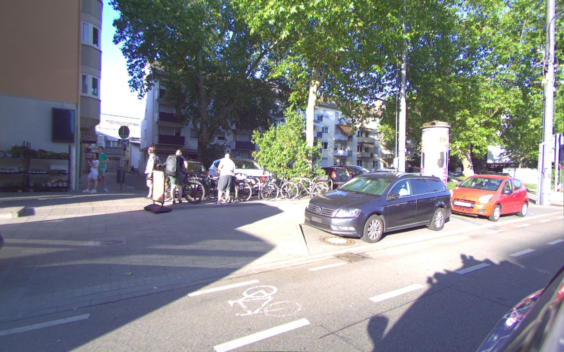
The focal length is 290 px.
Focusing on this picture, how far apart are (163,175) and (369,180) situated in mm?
5507

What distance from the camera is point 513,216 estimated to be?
34.3 feet

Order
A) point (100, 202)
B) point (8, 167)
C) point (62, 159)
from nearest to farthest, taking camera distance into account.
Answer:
point (100, 202)
point (8, 167)
point (62, 159)

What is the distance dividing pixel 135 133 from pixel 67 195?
53731mm

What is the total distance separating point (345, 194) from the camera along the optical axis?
683cm

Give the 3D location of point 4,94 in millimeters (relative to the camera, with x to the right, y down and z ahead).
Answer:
(-10699, -2930, 11382)

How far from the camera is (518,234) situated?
24.3ft

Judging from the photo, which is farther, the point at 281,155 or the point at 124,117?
the point at 124,117

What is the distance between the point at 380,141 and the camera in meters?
60.3

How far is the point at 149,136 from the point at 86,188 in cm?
2606

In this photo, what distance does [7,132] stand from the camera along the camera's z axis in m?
11.5

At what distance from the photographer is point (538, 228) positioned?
8.37 meters

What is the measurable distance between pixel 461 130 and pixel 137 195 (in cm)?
2191

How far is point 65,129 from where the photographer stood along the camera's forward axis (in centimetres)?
1234

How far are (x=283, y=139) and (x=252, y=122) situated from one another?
74.0ft

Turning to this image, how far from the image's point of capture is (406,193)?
7.36m

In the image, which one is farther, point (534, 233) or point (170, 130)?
point (170, 130)

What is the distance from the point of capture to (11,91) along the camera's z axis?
11.5 m

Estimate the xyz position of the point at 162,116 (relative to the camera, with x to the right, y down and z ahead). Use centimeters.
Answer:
(-1438, -676, 3623)

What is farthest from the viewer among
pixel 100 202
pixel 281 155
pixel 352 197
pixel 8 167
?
pixel 281 155

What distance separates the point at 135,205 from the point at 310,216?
208 inches

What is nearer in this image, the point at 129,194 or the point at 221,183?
the point at 221,183

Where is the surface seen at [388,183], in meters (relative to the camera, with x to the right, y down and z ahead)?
(2.70, 0.25, 7.15)
